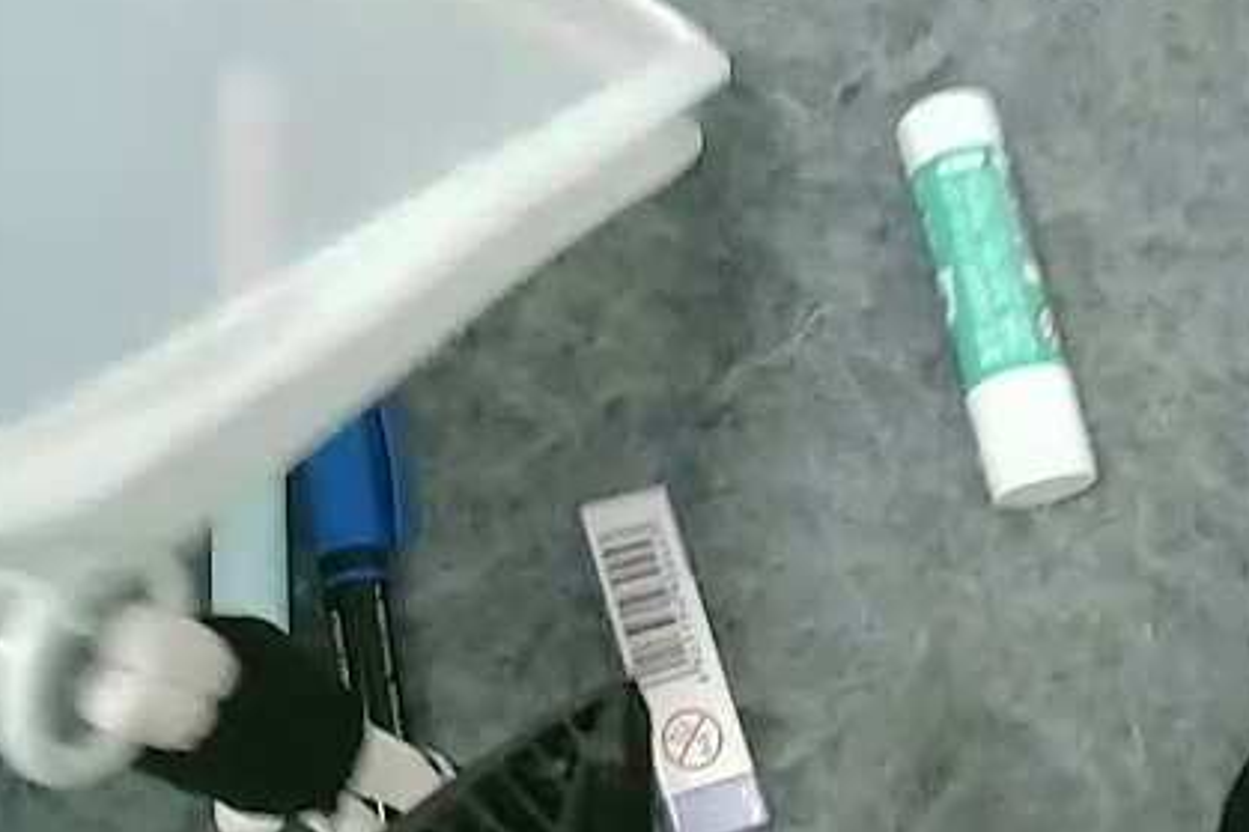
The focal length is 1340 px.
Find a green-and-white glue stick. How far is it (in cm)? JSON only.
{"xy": [997, 296], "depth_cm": 25.4}
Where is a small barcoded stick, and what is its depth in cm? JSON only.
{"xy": [669, 666], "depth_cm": 22.5}
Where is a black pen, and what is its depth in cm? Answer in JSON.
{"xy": [341, 538], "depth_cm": 22.9}
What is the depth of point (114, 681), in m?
0.129
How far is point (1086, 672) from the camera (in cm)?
25.3
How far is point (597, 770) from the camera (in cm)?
11.3
